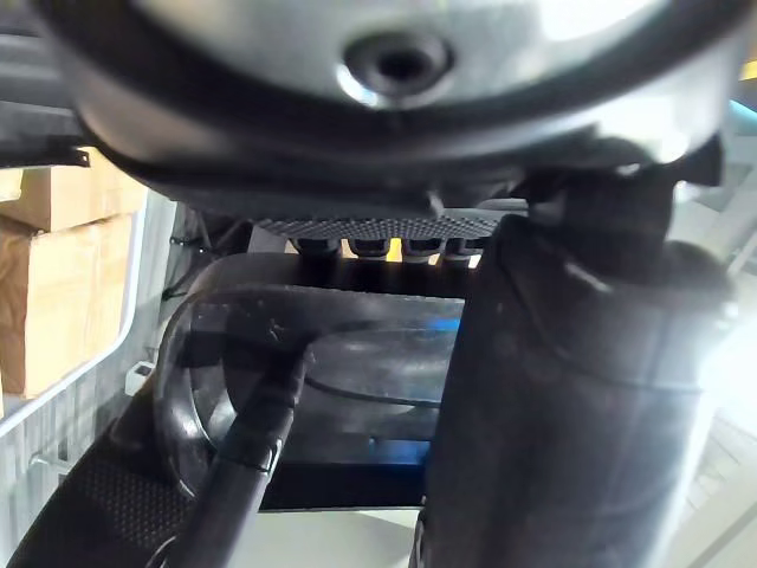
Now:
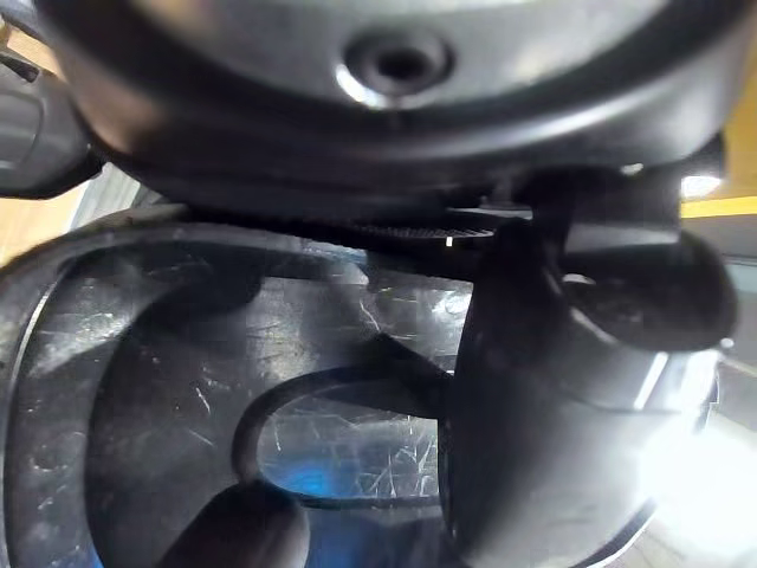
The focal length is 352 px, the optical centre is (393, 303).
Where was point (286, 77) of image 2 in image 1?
on the gripper
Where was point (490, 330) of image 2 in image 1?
on the gripper
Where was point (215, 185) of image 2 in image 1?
on the gripper
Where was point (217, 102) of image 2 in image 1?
on the gripper
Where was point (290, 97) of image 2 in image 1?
on the gripper
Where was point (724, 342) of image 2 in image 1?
on the gripper
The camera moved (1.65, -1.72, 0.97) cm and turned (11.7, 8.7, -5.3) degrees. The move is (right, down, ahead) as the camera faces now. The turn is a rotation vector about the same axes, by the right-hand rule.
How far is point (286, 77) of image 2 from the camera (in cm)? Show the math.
In image 1: it moves with the camera, so can't triangulate
Depth by eye ≈ 4.7 cm
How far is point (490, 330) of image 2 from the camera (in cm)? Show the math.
In image 1: it moves with the camera, so can't triangulate
Depth by eye ≈ 7.0 cm
